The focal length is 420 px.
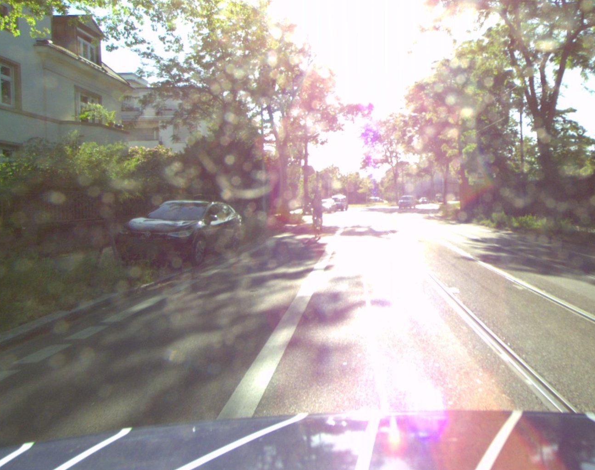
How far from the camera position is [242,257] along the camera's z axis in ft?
43.3

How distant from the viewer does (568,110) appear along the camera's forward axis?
37648 mm

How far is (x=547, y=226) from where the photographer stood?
13.8 m

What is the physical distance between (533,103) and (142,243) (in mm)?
12929

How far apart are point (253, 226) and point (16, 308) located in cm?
1186

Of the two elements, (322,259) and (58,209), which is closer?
(322,259)

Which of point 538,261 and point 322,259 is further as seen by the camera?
point 322,259

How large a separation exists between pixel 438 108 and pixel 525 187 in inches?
283

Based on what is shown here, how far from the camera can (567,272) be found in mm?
8244

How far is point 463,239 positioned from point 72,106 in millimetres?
18775

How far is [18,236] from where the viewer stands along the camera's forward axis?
1160 cm

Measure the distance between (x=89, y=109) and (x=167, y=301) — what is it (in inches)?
726

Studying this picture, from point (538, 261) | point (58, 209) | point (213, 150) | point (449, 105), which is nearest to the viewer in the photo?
point (538, 261)

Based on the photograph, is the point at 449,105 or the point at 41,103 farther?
the point at 449,105

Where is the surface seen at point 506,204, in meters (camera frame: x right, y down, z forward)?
(14.78, -2.05, 26.96)

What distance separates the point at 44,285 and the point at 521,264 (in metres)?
9.64

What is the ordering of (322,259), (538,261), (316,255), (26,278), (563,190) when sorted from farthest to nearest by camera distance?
(563,190) → (316,255) → (322,259) → (538,261) → (26,278)

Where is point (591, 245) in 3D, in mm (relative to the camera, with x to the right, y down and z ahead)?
(8711, 363, 10969)

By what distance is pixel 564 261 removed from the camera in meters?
9.33

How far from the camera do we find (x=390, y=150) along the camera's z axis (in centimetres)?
6992

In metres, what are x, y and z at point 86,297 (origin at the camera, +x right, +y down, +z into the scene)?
(-3.39, 1.01, 7.94)

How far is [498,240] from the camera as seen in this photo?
570 inches

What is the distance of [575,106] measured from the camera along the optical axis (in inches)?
1511
